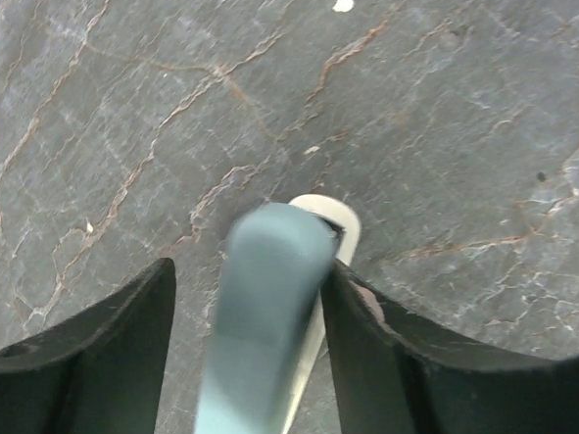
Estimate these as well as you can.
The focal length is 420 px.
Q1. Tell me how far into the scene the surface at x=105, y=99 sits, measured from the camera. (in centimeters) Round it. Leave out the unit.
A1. 20

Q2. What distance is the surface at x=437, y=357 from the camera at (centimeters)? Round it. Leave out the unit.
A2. 7

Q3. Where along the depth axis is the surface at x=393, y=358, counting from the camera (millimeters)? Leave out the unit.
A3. 76

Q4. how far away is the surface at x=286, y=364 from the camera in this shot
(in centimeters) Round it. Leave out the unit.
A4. 12

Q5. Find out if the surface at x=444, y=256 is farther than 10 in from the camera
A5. No.

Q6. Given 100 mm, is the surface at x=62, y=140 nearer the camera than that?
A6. No.

